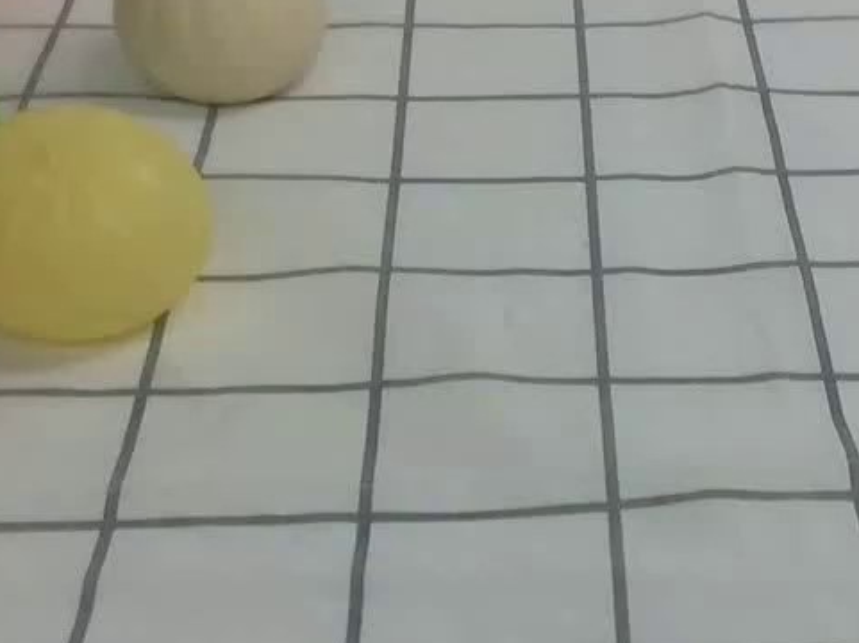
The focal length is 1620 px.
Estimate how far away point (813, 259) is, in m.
0.371
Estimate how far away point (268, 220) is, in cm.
38.0
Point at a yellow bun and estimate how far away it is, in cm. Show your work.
Position in the image: (77, 197)
Opposite edges: (74, 108), (74, 342)
Size in the image = 342 − 108 = 234 px
True size ≈ 4.9 cm
Distance from the camera = focal length × true size ÷ size in the image = 1620 × 4.9 ÷ 234 = 33.9 cm
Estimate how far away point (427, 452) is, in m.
0.321
